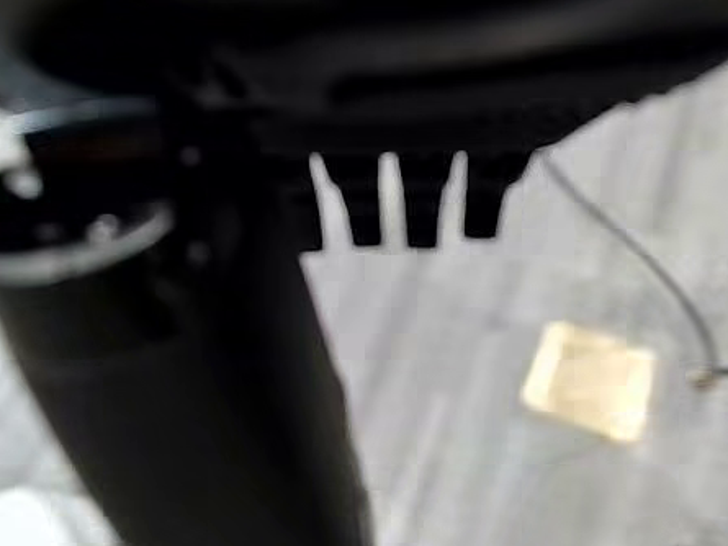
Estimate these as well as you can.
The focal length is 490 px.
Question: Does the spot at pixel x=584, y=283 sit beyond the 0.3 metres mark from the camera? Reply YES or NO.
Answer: YES

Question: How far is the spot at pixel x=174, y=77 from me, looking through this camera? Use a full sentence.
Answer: In camera coordinates, the spot at pixel x=174, y=77 has a depth of 0.058 metres.

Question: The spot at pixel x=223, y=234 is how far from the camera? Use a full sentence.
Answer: Seen from the camera, the spot at pixel x=223, y=234 lies at a depth of 0.072 metres.

